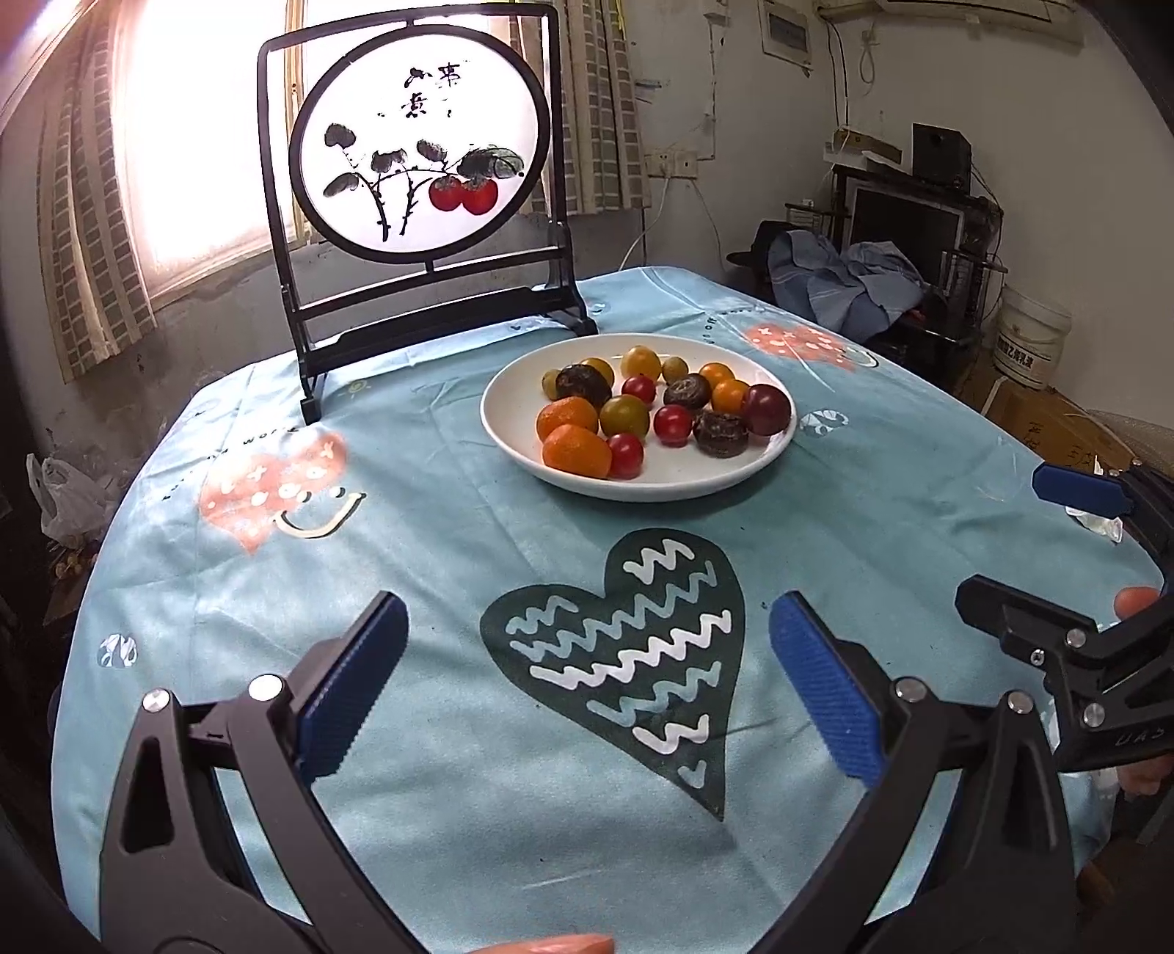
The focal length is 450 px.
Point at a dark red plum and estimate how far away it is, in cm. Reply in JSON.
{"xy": [770, 408], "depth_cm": 31.2}
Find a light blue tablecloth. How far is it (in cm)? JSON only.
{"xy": [439, 529], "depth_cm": 28.9}
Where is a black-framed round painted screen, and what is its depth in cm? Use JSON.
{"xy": [417, 139], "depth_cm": 38.3}
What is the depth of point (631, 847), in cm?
13.4
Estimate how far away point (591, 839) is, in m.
0.138
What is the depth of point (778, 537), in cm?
26.9
